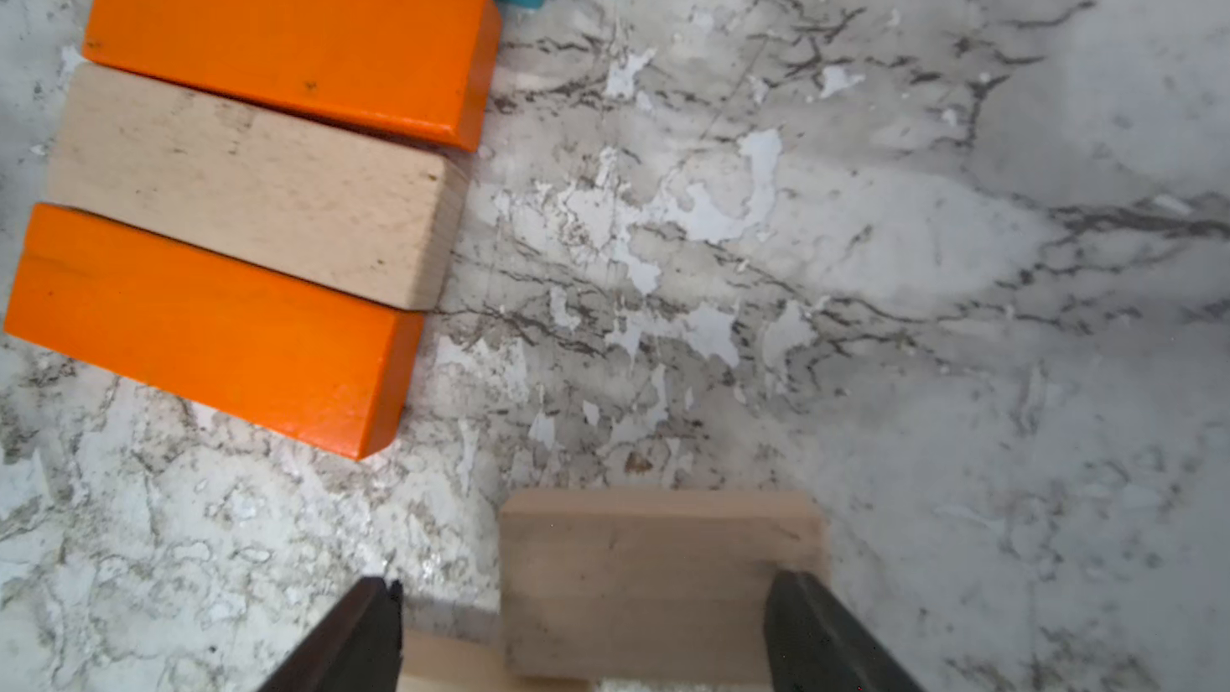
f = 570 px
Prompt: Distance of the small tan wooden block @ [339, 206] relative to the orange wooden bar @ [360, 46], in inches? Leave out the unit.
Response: 1.2

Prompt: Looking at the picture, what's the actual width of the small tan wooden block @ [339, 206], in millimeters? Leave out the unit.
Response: 28

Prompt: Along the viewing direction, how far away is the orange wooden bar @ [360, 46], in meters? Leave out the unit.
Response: 0.111

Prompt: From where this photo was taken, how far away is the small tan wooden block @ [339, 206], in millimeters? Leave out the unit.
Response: 110

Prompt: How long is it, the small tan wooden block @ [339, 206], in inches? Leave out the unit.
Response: 3.5

